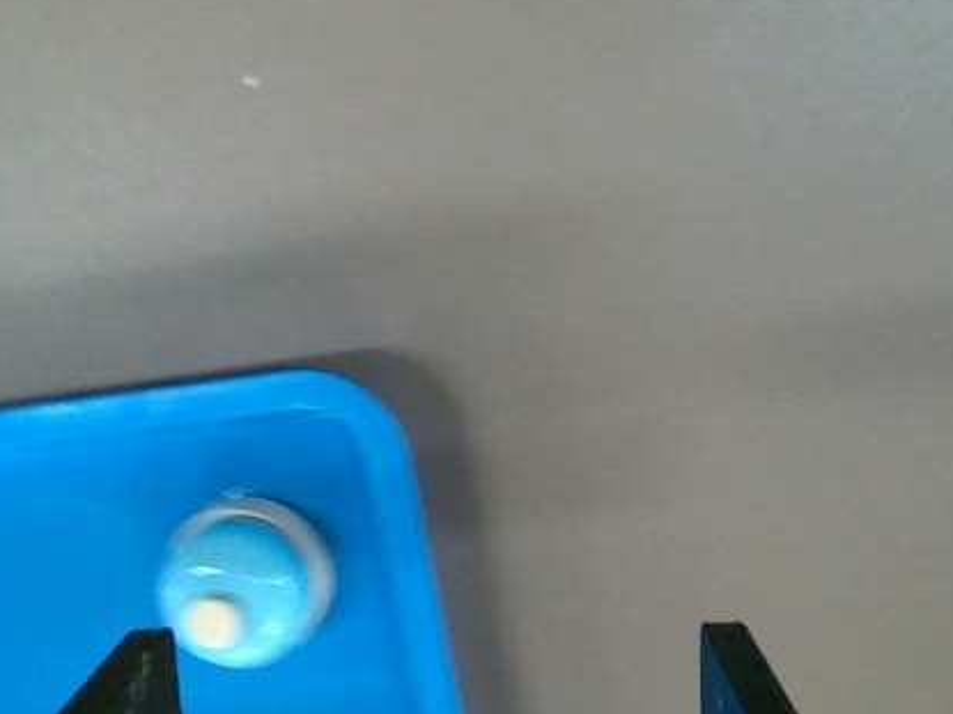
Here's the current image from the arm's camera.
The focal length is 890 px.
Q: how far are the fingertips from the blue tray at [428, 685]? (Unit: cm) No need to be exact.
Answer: ~18 centimetres.
